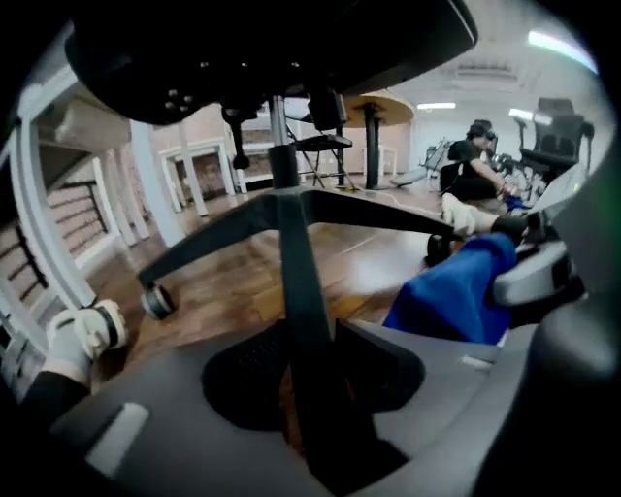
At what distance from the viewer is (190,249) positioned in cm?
27.4

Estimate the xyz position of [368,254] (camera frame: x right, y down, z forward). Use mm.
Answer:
(141, 19, 344)

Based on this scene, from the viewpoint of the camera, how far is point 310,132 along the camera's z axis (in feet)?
7.98

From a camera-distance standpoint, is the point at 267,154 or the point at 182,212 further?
the point at 267,154

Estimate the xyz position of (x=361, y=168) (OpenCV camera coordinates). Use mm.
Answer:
(1333, -2063, 3446)

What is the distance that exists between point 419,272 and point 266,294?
1.044 ft

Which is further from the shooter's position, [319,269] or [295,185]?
[319,269]

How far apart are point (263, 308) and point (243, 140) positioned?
2744 mm

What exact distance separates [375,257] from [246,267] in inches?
12.18

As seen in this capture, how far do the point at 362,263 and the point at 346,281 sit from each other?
0.228 feet

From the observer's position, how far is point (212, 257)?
0.39 m

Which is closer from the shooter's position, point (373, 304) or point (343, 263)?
point (373, 304)

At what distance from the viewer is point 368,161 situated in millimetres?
1121

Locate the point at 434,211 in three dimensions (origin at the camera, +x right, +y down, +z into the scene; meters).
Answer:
(0.664, -0.193, 0.636)

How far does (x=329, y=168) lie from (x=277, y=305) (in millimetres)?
3381

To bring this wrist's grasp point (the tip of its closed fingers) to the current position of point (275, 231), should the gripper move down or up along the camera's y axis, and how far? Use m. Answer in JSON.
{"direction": "up", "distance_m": 0.109}

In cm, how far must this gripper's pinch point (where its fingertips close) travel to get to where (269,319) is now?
13.8

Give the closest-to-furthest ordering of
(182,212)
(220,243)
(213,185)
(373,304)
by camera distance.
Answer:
(373,304), (220,243), (182,212), (213,185)

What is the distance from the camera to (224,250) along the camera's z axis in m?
0.42

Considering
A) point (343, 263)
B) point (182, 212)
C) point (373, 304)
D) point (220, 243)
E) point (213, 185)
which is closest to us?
point (373, 304)

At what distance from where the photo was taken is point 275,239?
0.46m

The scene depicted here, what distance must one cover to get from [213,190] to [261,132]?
4.186 feet

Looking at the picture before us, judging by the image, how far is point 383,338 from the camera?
0.06 metres

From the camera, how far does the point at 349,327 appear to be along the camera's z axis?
0.08 meters

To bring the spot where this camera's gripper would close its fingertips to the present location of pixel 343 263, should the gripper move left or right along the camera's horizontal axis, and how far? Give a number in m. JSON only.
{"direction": "right", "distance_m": 0.065}

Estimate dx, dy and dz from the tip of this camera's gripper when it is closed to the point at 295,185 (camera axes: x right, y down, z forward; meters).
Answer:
(-0.036, -0.166, 0.146)

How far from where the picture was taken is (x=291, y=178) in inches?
9.72
